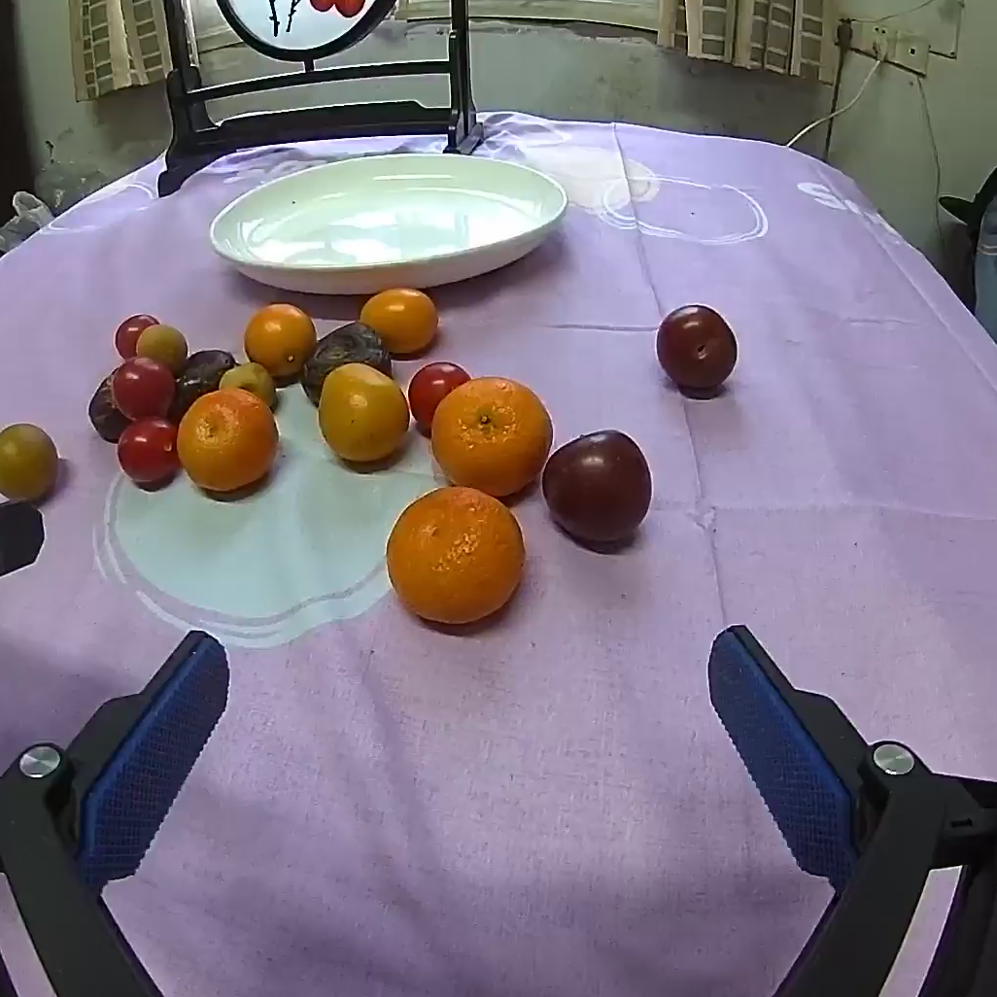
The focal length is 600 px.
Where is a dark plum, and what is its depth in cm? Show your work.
Pixel: (597, 485)
Edges: (549, 510), (651, 476)
Apparent size = √((651 - 549)² + (510 - 476)²) = 108 px
Physical size ≈ 3.8 cm
Distance = focal length · physical size / apparent size = 600 · 3.8 / 108 = 21.1 cm
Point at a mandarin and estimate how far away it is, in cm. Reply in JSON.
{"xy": [457, 555], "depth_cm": 17.7}
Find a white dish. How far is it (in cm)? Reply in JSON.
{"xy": [390, 216], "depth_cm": 44.4}
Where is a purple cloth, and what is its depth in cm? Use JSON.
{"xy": [809, 485], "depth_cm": 22.7}
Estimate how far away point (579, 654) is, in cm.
18.1
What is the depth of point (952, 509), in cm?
21.0
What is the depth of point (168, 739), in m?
0.081
